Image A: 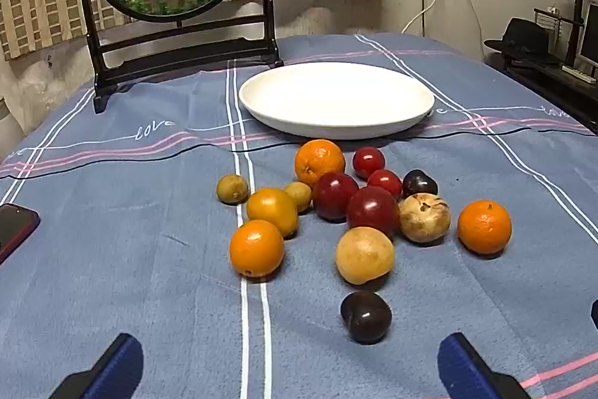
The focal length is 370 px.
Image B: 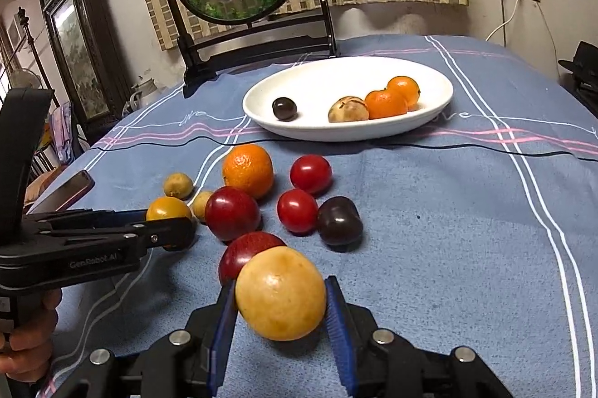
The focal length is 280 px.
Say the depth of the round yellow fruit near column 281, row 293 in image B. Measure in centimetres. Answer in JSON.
{"answer_cm": 9.8}

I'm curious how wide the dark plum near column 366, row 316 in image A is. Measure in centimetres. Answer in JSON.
{"answer_cm": 2.8}

